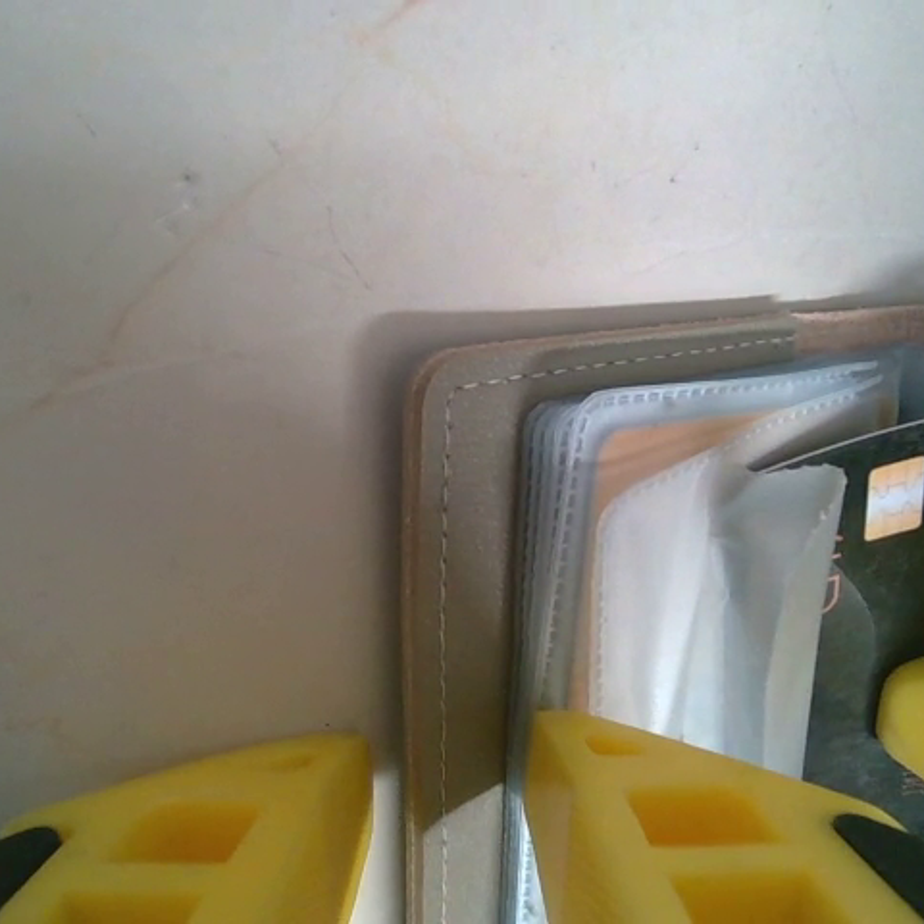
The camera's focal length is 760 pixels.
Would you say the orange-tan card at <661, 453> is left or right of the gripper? Right.
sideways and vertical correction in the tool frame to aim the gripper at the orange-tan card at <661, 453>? Right: 2.4 centimetres; up: 3.6 centimetres.
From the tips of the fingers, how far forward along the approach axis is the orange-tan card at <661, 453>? 0.7 centimetres.
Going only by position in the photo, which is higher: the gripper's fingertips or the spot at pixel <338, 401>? The spot at pixel <338, 401>.
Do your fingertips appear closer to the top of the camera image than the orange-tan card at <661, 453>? No.
